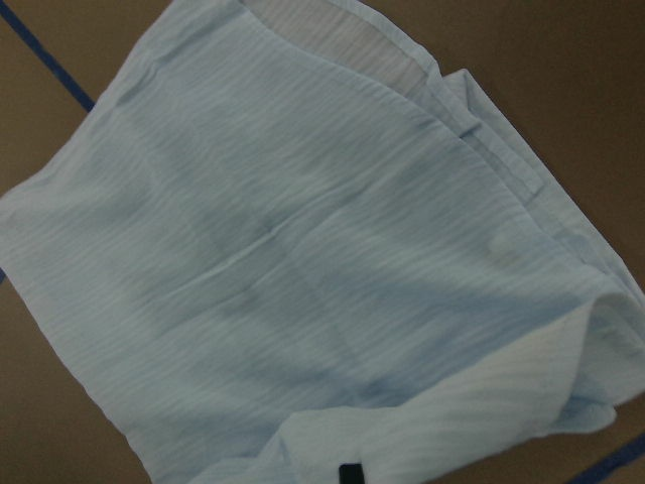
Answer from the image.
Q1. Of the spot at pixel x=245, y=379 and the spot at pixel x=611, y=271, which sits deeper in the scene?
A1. spot at pixel x=245, y=379

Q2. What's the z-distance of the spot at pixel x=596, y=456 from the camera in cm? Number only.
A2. 27.4

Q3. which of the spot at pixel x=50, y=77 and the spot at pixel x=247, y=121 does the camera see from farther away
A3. spot at pixel x=50, y=77

